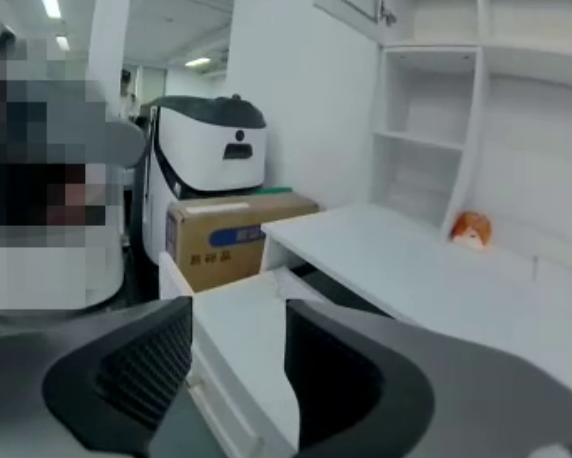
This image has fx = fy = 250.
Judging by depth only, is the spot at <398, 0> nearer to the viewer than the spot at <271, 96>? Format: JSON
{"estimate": true}
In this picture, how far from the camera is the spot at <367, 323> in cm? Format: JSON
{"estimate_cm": 8.2}
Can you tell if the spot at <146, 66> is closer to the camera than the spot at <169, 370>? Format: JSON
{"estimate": false}
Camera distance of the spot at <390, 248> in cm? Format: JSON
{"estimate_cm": 56.8}
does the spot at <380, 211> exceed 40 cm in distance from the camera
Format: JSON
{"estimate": true}
